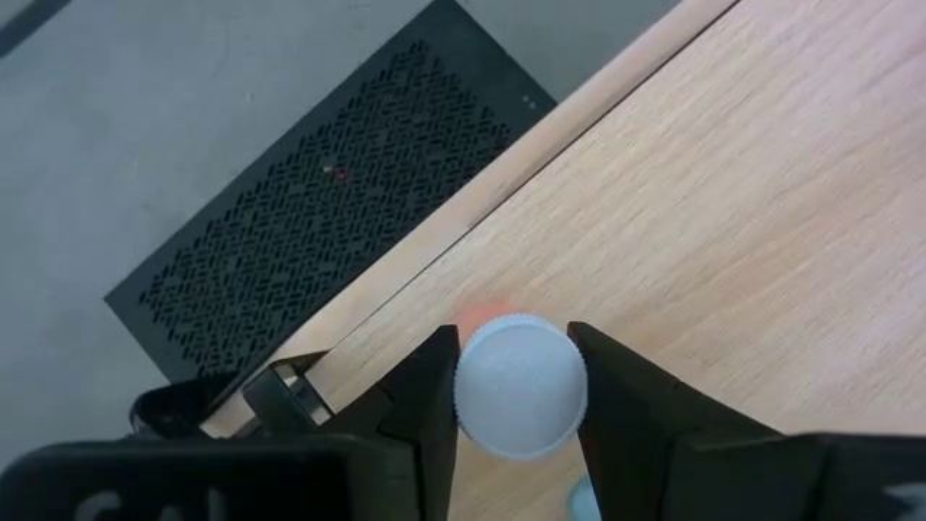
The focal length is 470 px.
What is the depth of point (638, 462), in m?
0.07
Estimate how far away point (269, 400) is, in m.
0.12
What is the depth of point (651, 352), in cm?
14.3
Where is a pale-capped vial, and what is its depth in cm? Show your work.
Position in the image: (523, 390)
Endpoints: (521, 314), (521, 459)
Size in pixels = 459 - 314 = 145 px
True size ≈ 2.7 cm
Depth = focal length · true size / size in pixels = 470 · 2.7 / 145 = 8.8 cm
